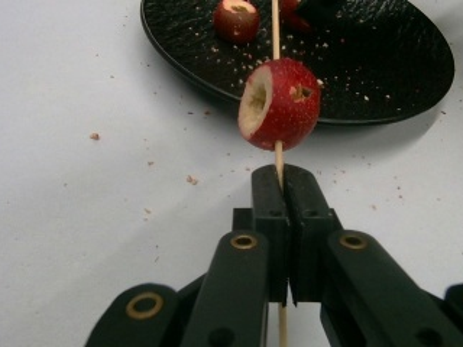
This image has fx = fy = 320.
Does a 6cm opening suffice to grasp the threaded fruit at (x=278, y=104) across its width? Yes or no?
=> yes
